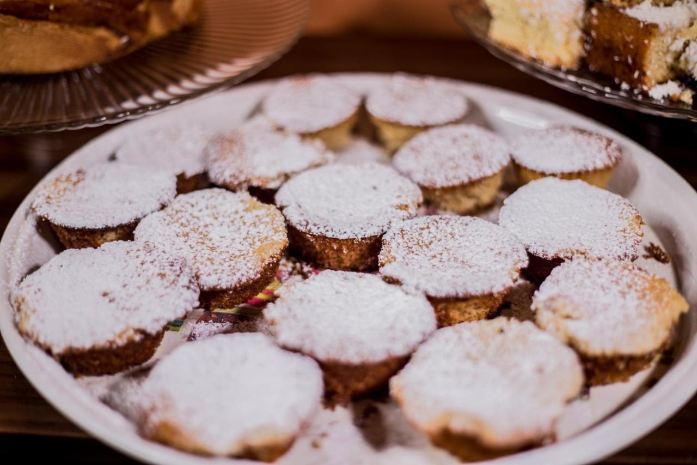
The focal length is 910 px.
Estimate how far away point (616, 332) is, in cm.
34.3
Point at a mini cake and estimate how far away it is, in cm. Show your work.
Pixel: (487, 387)
Edges: (393, 397), (582, 375)
Apparent size = √((582 - 393)² + (397 - 375)²) = 190 px
Real size ≈ 6.8 cm
Distance from the camera = focal length · real size / apparent size = 910 · 6.8 / 190 = 32.6 cm
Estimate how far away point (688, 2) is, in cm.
42.0
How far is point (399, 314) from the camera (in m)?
0.356
